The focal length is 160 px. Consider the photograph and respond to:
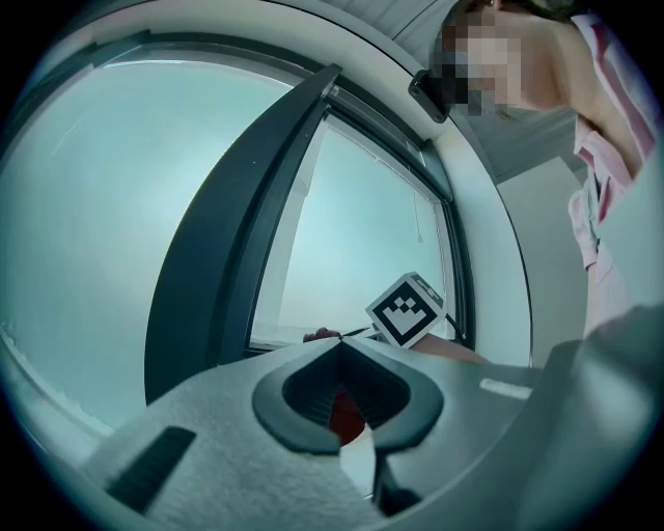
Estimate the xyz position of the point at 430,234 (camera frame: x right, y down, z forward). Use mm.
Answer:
(457, -139, 691)

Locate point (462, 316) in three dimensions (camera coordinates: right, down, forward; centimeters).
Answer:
(56.0, 23.8, 56.6)

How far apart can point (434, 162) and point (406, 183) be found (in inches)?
22.18

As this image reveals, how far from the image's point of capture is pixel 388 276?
46.6 centimetres

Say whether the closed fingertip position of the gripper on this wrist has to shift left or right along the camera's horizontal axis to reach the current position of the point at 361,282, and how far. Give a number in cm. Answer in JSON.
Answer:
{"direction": "right", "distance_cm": 5.9}

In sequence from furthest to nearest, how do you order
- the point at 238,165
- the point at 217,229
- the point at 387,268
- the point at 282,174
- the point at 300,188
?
the point at 387,268
the point at 300,188
the point at 282,174
the point at 238,165
the point at 217,229

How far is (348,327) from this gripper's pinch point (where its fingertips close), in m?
0.27

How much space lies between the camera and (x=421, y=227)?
0.66 metres

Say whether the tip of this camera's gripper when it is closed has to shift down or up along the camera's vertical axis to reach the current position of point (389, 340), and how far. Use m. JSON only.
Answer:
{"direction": "down", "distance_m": 0.030}

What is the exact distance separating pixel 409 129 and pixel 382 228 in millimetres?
1181

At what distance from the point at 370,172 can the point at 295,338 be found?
23.96 inches

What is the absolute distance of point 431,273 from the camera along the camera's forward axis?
61.8 cm

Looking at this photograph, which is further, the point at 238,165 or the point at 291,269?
the point at 291,269

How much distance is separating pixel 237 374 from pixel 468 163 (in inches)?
52.47

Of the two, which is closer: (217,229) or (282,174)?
(217,229)

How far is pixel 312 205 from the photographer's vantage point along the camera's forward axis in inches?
15.14

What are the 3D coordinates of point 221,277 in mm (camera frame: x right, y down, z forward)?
(-135, 17, 161)

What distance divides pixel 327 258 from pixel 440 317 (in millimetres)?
273

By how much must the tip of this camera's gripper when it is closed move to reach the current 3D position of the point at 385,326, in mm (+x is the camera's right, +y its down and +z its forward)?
(46, 16, 51)

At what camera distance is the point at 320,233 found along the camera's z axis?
0.38 meters

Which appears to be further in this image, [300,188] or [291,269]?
[300,188]

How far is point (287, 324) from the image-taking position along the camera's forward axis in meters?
0.29

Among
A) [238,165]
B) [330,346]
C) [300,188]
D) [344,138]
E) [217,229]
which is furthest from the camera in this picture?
[344,138]

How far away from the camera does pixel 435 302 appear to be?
152 mm

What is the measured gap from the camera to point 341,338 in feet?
0.33

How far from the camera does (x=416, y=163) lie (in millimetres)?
607

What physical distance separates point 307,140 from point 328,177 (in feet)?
0.43
